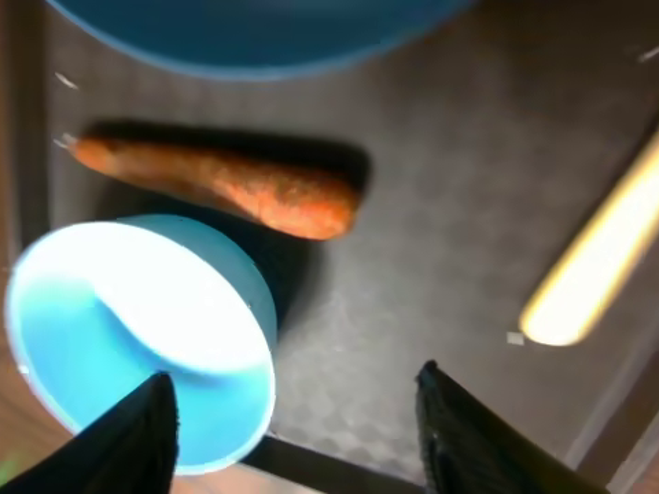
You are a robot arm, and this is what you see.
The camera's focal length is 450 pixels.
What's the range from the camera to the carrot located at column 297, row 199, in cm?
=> 16.2
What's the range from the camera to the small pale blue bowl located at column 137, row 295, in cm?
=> 22.5
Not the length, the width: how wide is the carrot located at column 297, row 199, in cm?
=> 2.2
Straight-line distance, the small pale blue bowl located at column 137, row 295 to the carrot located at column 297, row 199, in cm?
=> 10.9
